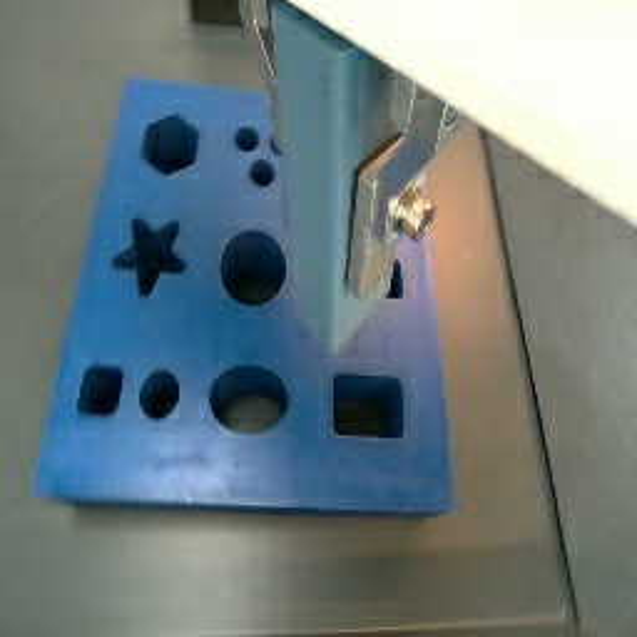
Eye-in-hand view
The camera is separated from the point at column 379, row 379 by 0.243 m.
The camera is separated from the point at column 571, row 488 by 0.267 m.
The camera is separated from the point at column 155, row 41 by 0.377 m.
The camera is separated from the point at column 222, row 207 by 0.266 m.
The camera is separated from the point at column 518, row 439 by 0.288 m.
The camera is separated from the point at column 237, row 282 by 0.294 m.
